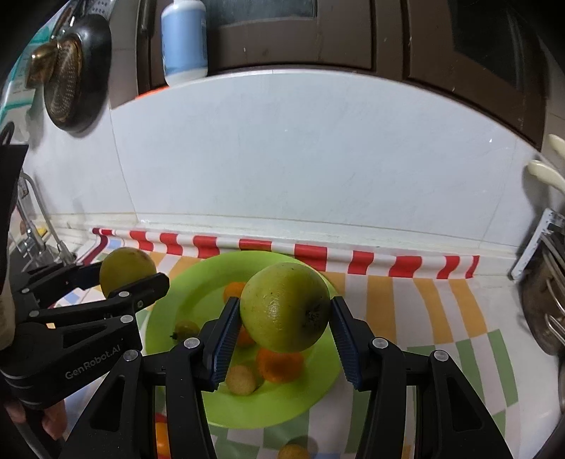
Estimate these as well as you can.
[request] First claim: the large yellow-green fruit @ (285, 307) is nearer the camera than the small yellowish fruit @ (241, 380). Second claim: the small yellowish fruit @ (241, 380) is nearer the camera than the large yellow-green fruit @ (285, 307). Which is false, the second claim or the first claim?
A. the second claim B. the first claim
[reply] A.
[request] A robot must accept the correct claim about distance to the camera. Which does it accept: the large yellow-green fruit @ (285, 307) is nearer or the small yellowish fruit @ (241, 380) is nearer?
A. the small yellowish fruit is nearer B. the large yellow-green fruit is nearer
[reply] B.
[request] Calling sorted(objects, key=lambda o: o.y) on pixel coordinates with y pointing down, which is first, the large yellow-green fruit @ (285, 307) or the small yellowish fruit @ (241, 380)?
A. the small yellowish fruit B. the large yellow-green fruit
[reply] B.
